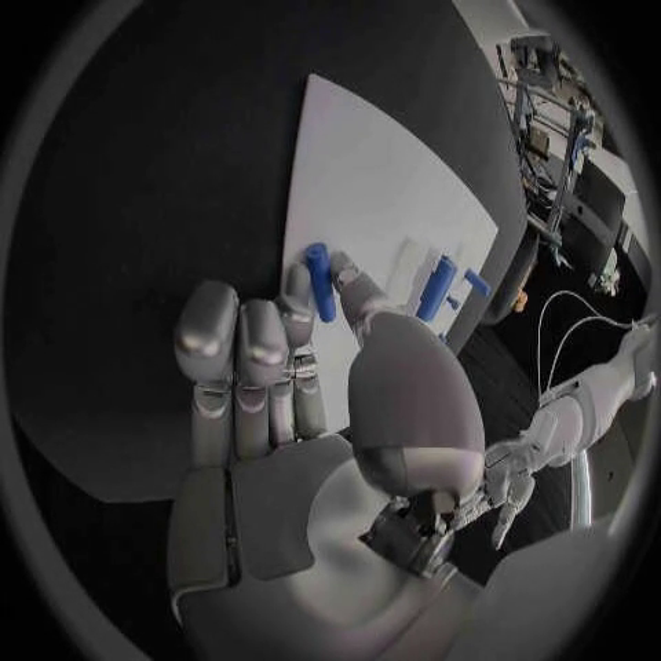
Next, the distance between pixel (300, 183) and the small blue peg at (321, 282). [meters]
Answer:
about 0.053 m
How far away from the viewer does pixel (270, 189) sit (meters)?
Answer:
about 0.090 m
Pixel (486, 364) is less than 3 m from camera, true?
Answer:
yes
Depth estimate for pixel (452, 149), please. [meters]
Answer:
about 0.115 m
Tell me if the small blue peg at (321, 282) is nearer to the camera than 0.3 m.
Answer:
yes
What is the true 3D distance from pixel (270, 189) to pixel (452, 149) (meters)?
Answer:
about 0.167 m
